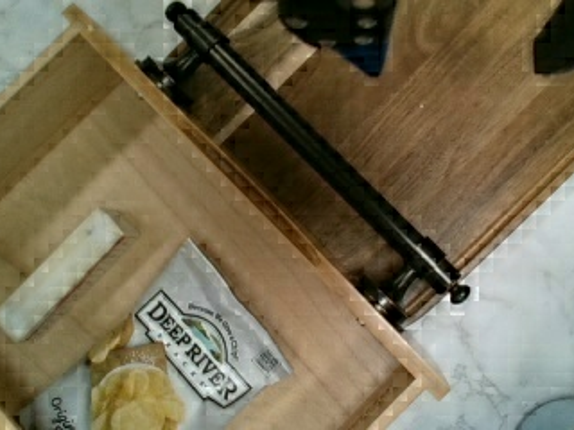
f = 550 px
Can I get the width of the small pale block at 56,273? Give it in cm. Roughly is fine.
Roughly 3 cm.
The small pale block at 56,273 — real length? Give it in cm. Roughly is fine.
Roughly 11 cm.
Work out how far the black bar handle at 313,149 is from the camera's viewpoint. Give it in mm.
Roughly 397 mm.
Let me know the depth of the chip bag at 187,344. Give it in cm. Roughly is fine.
Roughly 41 cm.
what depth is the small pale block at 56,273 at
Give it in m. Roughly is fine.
Roughly 0.42 m.
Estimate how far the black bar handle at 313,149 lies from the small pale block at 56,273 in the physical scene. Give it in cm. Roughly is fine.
Roughly 22 cm.
